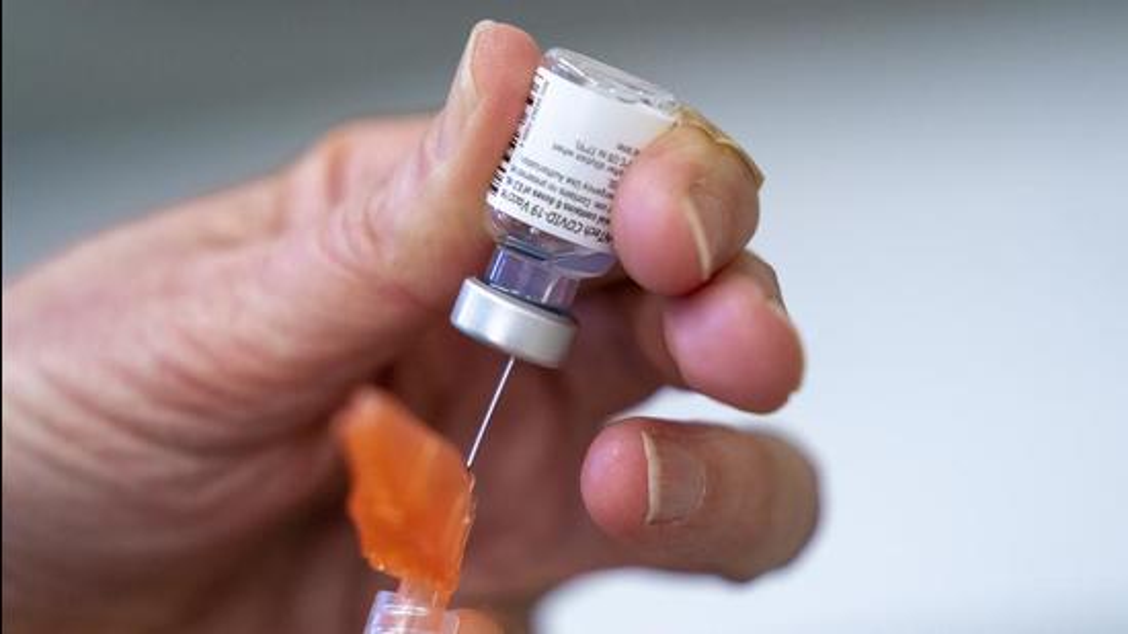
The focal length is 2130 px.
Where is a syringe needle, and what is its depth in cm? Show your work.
Position in the image: (489, 413)
Opposite edges: (466, 466), (513, 358)
Span in pixels = √((513 − 466)² + (466 − 358)²) = 118 px
Actual span ≈ 1.4 cm
Depth = focal length × actual span / span in pixels = 2130 × 1.4 / 118 = 25.3 cm
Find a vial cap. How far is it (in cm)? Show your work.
Position in the image: (513, 325)
Opposite edges: (456, 300), (569, 347)
Span in pixels = √((569 − 456)² + (347 − 300)²) = 122 px
Actual span ≈ 1.3 cm
Depth = focal length × actual span / span in pixels = 2130 × 1.3 / 122 = 22.7 cm
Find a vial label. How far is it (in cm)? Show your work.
Position in the image: (571, 159)
Opposite edges: (532, 224), (608, 97)
Span in pixels = √((608 − 532)² + (224 − 97)²) = 148 px
Actual span ≈ 1.5 cm
Depth = focal length × actual span / span in pixels = 2130 × 1.5 / 148 = 21.6 cm
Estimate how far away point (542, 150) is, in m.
0.221
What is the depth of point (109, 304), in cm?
30.6
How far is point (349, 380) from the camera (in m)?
0.288
